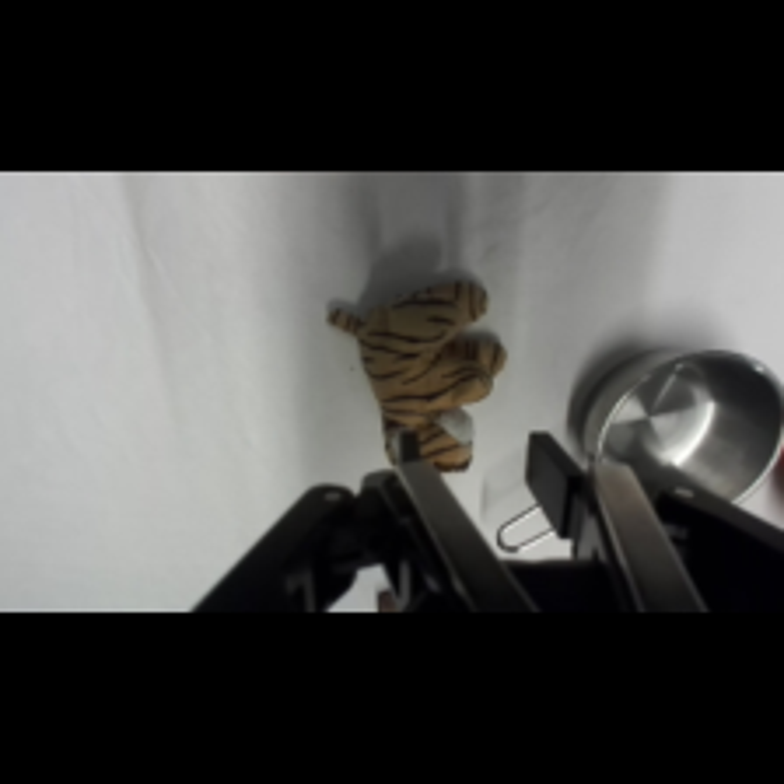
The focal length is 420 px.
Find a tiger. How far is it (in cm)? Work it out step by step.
Location: (418, 362)
Edges: (404, 299), (465, 471)
Span in pixels = √((465 − 404)² + (471 − 299)²) = 182 px
Real span ≈ 11.9 cm
Depth = focal length × real span ÷ span in pixels = 420 × 11.9 ÷ 182 = 27.5 cm
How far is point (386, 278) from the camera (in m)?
0.29
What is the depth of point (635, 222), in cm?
29.1
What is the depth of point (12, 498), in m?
0.33
